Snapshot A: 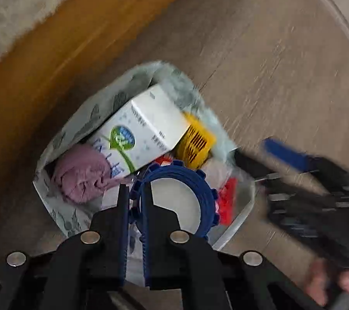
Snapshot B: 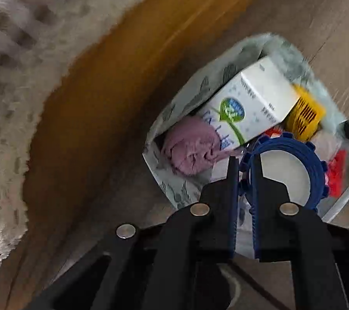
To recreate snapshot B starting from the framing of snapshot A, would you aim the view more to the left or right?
Left

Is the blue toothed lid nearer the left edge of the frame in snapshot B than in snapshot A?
No

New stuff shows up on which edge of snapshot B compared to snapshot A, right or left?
Left

